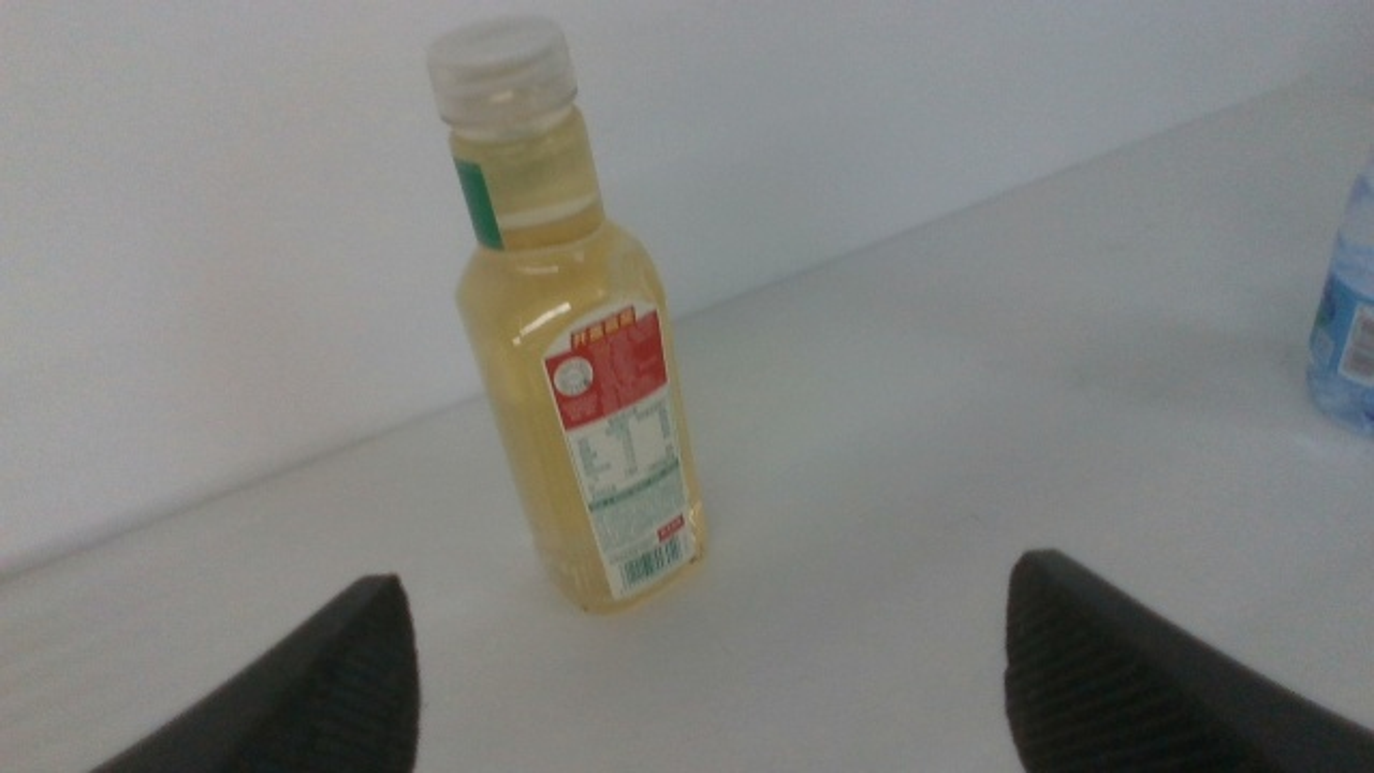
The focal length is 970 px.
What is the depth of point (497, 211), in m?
0.284
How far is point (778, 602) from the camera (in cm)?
36.5
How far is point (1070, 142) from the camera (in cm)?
63.1
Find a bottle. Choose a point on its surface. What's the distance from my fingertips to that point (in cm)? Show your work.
Where the fingertips would meet: at (719, 639), depth ≈ 11.9 cm
Bottle: at (561, 290), depth ≈ 29.7 cm
Forward = object depth - fingertip depth = 29.7 - 11.9 = 17.8 cm
Right of the fingertips ≈ -4.2 cm
Down from the fingertips ≈ -6.0 cm
Total distance = √(forward² + right² + down²) = √(17.8² + (-4.2)² + (-6.0)²) = 19.2 cm
